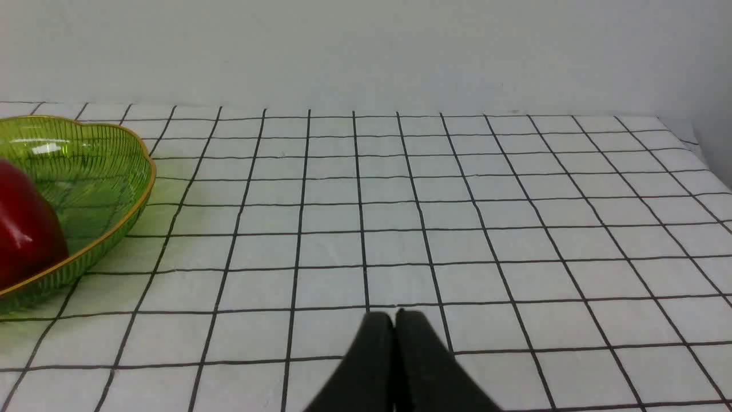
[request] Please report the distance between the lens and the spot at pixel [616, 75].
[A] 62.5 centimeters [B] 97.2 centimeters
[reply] [A]
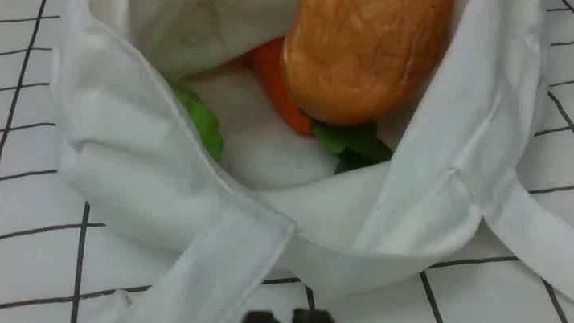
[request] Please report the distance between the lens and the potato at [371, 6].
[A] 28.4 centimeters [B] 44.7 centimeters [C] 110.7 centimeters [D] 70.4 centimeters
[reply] [A]
